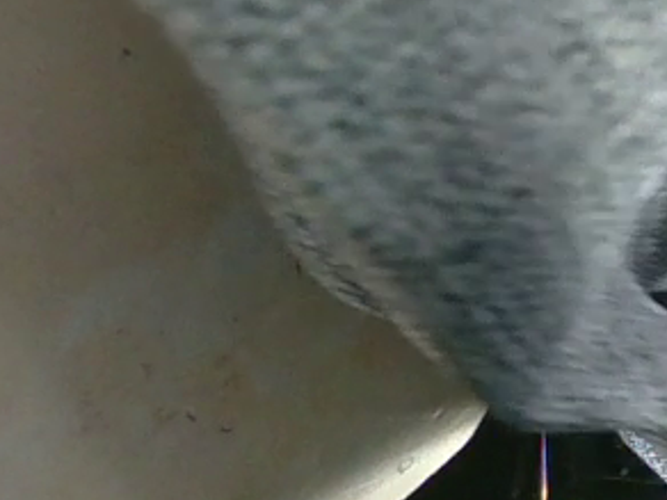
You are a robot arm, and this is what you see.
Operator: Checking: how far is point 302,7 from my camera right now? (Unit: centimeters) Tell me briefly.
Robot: Maybe 6.4 centimeters.
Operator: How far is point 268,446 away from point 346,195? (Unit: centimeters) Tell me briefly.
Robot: Roughly 4.4 centimeters in a straight line.
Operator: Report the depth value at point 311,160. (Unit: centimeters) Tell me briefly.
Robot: Estimated at 7.4 centimeters.
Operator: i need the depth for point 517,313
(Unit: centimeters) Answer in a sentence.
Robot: It's about 8.9 centimeters away.
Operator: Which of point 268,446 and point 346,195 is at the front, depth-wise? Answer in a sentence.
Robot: That would be point 346,195.
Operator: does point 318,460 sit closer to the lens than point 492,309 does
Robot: No
